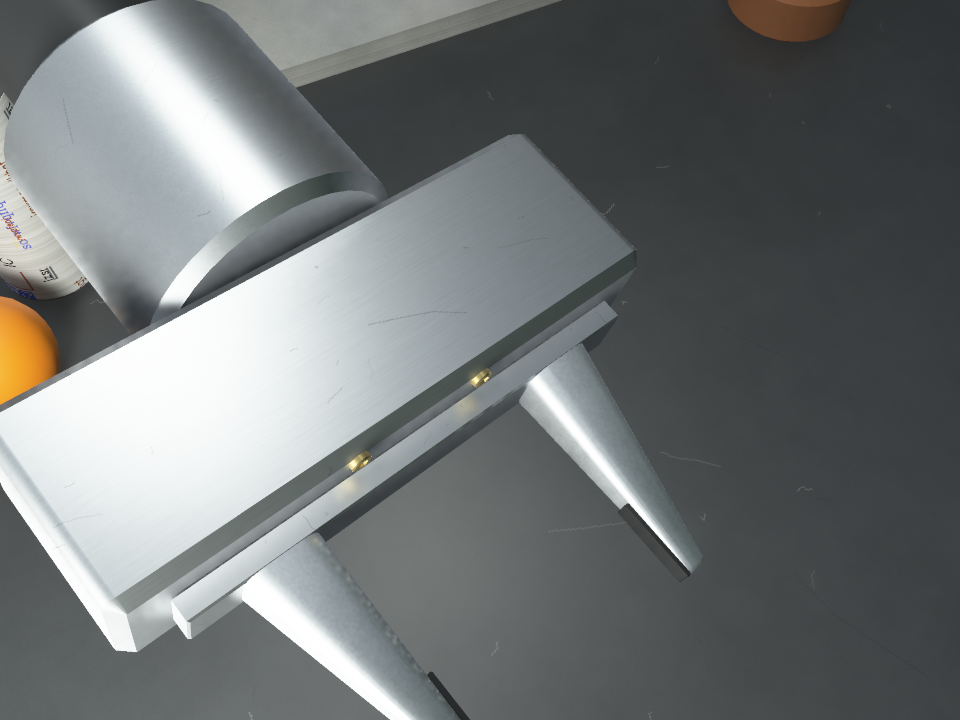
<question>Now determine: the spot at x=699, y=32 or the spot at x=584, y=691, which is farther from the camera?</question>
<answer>spot at x=699, y=32</answer>
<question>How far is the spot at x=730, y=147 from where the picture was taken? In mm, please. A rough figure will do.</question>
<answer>563</answer>
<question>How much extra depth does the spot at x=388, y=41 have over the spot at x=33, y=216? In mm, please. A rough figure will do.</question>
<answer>132</answer>
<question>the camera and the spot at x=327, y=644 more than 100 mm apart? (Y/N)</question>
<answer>Y</answer>
